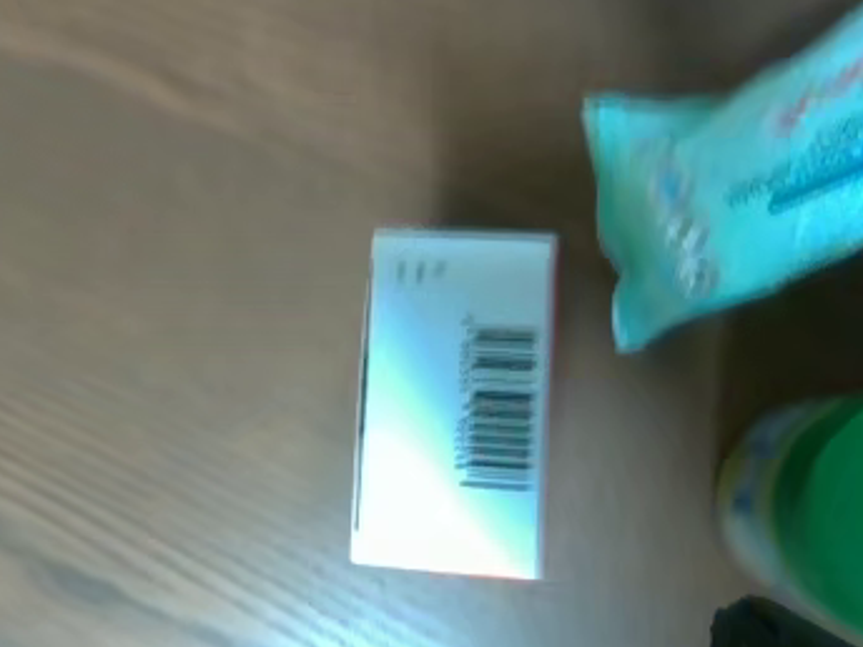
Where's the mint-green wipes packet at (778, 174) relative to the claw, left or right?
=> Right
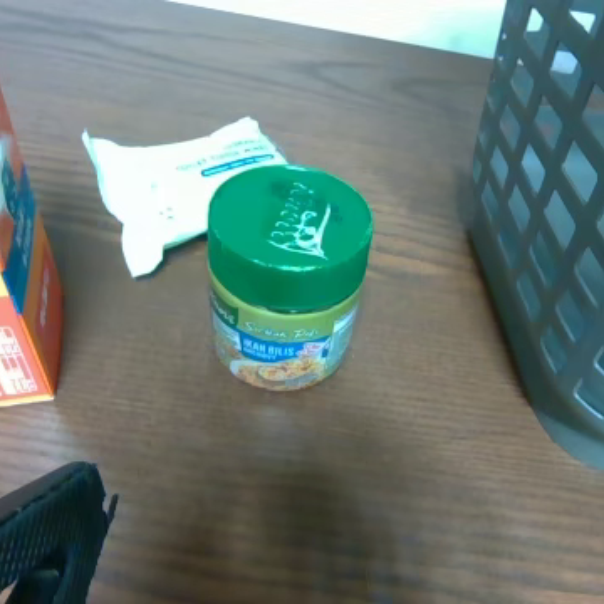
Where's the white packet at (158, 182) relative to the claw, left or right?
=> Left
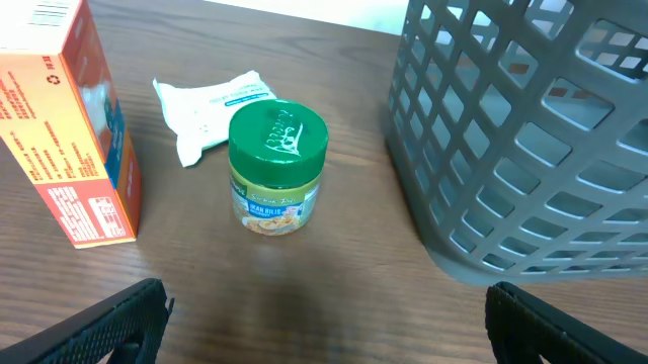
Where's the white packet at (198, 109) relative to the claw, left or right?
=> Left
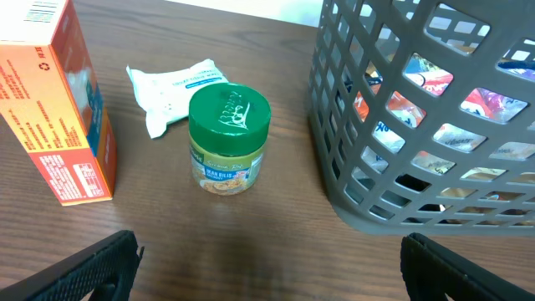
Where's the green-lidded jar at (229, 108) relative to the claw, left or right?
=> Left
